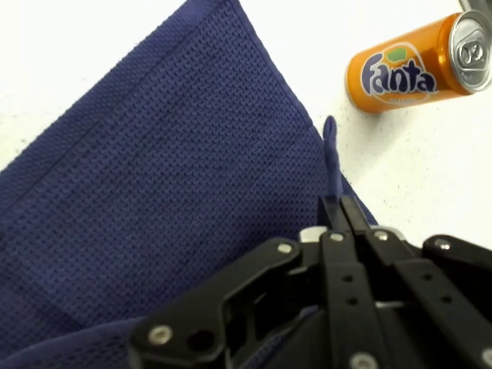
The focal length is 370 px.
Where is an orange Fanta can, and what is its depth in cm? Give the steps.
Position in the image: (394, 72)
Edges: (414, 30), (431, 102)
Apparent span = √((431 − 414)² + (102 − 30)²) = 74 px
Physical span ≈ 5.2 cm
Distance from the camera = focal length × physical span / apparent span = 370 × 5.2 / 74 = 26.0 cm
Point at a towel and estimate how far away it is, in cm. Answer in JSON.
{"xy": [154, 154], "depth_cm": 24.9}
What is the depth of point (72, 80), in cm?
22.7
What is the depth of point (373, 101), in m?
0.314
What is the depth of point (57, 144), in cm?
22.0
